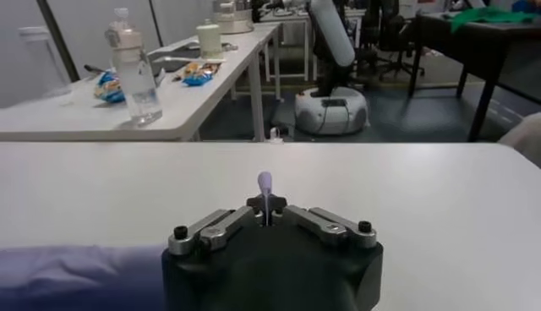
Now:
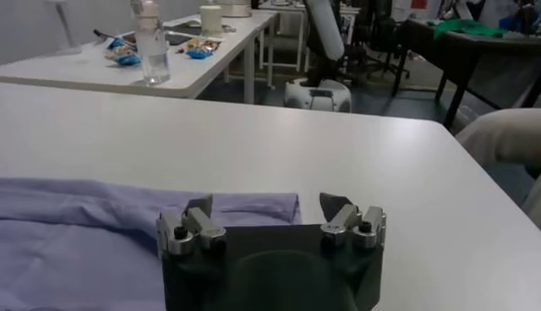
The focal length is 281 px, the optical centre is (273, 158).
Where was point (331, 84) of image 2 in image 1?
[344, 91]
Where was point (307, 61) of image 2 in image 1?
[315, 69]
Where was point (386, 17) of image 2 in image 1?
[394, 15]
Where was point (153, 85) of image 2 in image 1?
[142, 127]
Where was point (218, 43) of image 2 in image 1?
[218, 65]
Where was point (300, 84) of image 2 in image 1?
[311, 95]
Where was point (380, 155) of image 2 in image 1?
[446, 212]
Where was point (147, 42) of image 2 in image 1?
[130, 78]
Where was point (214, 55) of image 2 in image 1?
[214, 79]
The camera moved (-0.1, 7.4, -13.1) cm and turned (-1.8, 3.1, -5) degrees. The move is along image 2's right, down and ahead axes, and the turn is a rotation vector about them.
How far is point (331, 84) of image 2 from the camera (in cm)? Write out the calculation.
Same point in image 1: (344, 91)
Lens distortion: small
With the camera's turn undone = (344, 91) rotated by (1.8, -3.1, 5) degrees = (334, 88)
Parallax in y = 88 - 84 = 4 px, too small to triangulate
Depth ≈ 240.5 cm
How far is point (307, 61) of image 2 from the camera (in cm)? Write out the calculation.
Same point in image 1: (315, 69)
Lens distortion: small
With the camera's turn undone = (315, 69) rotated by (1.8, -3.1, 5) degrees = (308, 63)
Parallax in y = 63 - 61 = 2 px, too small to triangulate
Depth ≈ 360.8 cm
